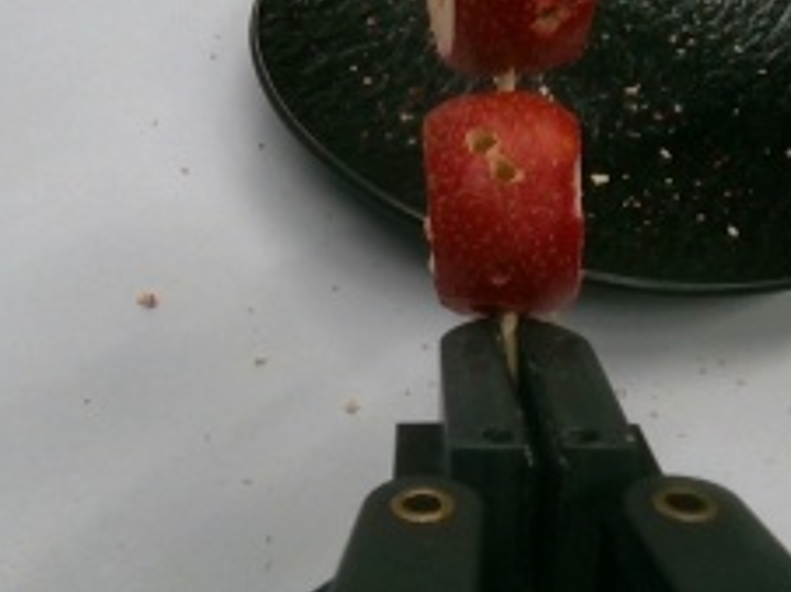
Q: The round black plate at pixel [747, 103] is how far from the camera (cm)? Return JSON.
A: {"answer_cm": 24.4}
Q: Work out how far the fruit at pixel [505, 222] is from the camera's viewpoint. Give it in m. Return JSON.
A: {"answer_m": 0.086}
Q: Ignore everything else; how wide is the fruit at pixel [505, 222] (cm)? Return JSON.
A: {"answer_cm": 1.8}
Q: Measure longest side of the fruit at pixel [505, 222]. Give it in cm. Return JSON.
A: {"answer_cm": 2.6}
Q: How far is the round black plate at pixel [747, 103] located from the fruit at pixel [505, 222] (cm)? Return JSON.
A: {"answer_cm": 19.4}
